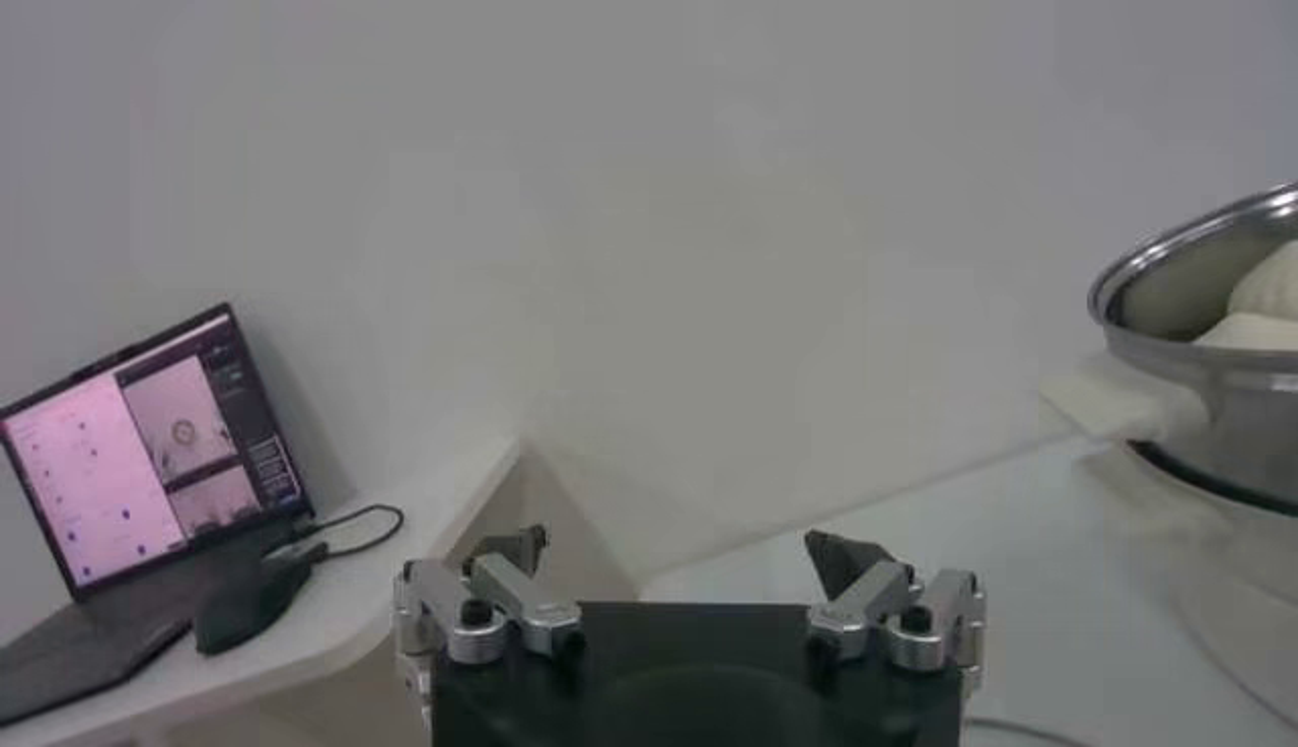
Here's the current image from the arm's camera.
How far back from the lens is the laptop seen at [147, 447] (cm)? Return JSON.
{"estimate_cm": 75.0}

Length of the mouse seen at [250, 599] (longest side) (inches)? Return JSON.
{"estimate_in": 4.3}

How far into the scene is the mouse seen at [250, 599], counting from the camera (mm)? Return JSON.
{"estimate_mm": 485}

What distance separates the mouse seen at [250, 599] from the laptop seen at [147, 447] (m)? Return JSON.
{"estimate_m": 0.394}

